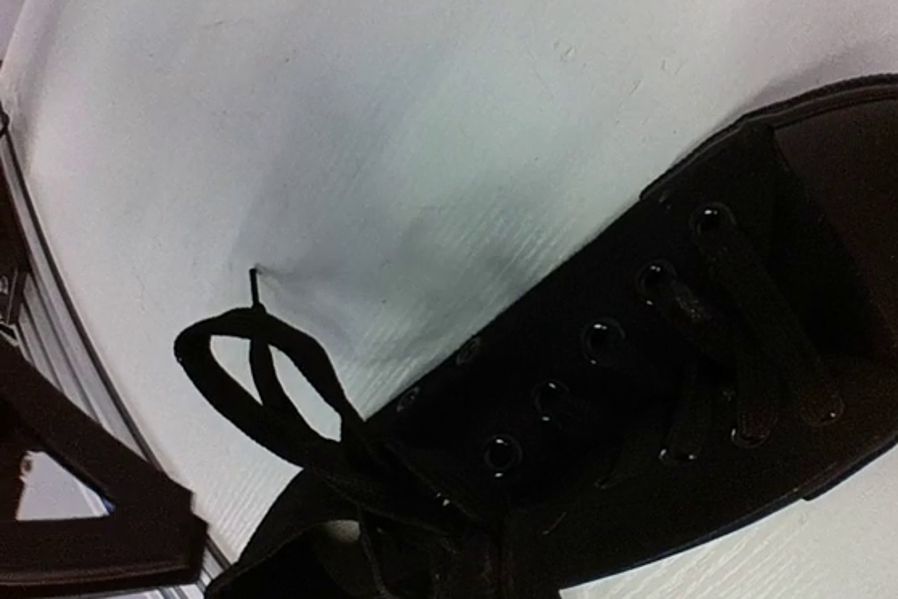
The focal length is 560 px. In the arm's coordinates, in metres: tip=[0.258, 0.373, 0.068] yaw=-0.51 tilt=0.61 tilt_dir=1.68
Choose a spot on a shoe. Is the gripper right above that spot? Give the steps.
Shoe: pixel (799, 290)
Where the gripper would land: (548, 489)
Offset right in the image ≈ 0.050 m
Offset up in the image ≈ 0.043 m
Image right, in the arm's axes = (cos(yaw), sin(yaw)) = (cos(-0.51), sin(-0.51)) = (0.873, -0.488)
Image up, in the arm's axes = (-sin(yaw), cos(yaw)) = (0.488, 0.873)
Move = offset right × image right + offset up × image up = 0.050 × (0.873, -0.488) + 0.043 × (0.488, 0.873) = (0.065, 0.013) m
Goal = tip + move = (0.258, 0.373) + (0.065, 0.013) = (0.323, 0.386) m
Length of the move = √(0.065² + 0.013²) = 0.066 m
Lined up (within 0.02 m)? 0.066 ≥ 0.02, so no
